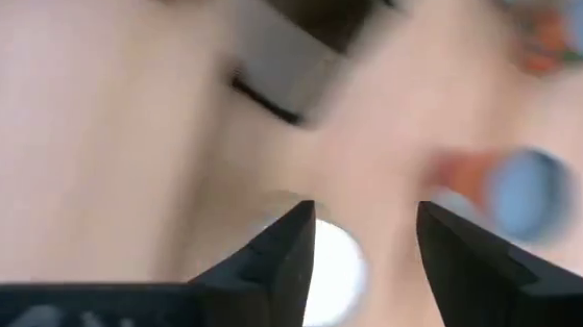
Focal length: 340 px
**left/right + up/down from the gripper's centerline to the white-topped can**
left: 8 millimetres, down: 130 millimetres

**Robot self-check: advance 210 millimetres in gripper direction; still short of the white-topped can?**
no

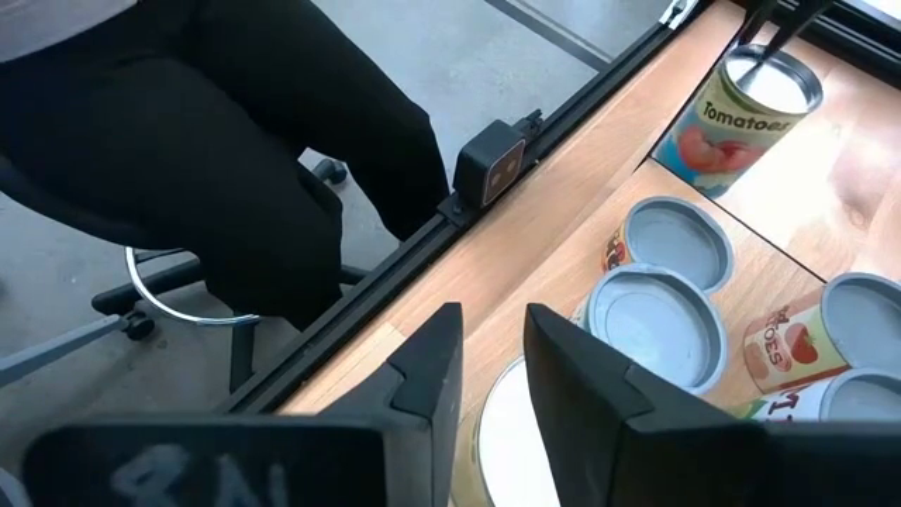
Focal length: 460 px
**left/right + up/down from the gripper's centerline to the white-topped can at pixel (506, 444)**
right: 6 millimetres, down: 46 millimetres

